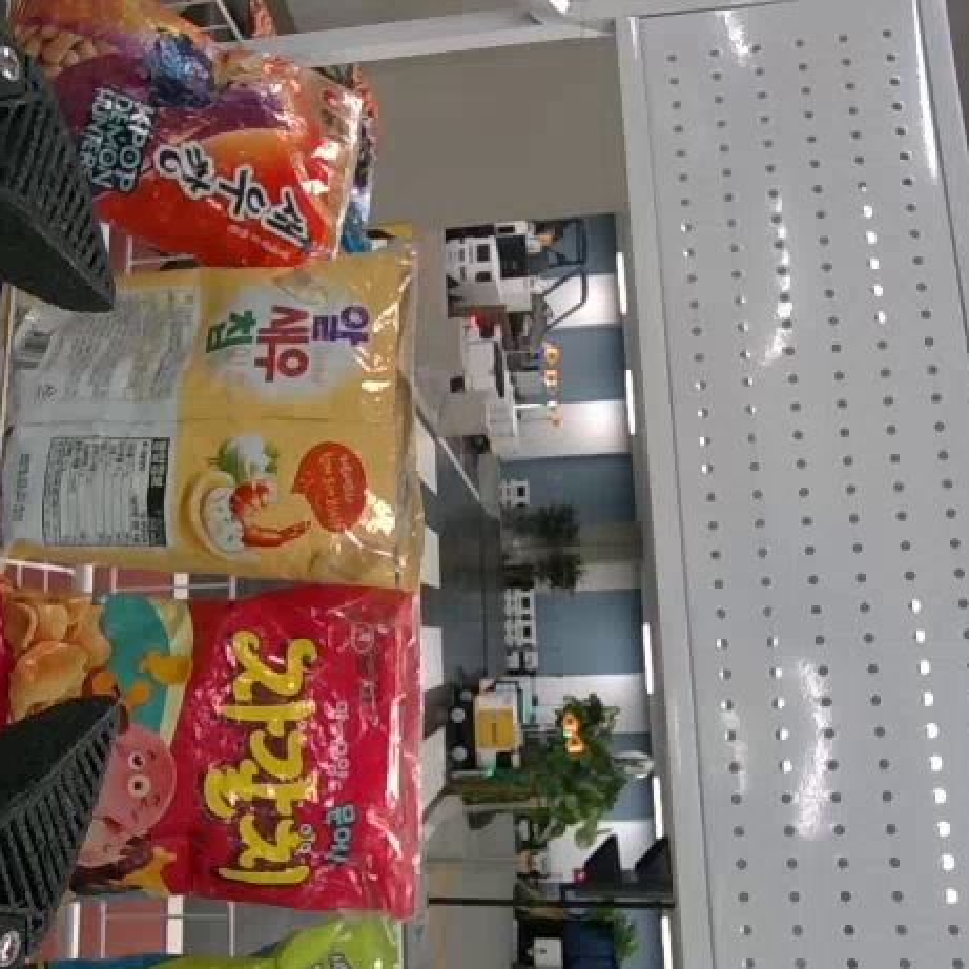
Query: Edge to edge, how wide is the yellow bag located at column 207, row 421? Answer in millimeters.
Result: ~209 millimeters
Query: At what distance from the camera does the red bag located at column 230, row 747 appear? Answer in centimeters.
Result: ~40.3 centimeters
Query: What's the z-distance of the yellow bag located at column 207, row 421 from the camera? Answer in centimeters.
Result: ~42.1 centimeters
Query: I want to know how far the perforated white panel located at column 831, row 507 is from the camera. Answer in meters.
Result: ~0.446 meters
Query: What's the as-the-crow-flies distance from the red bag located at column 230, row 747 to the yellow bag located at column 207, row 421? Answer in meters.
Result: ~0.162 meters
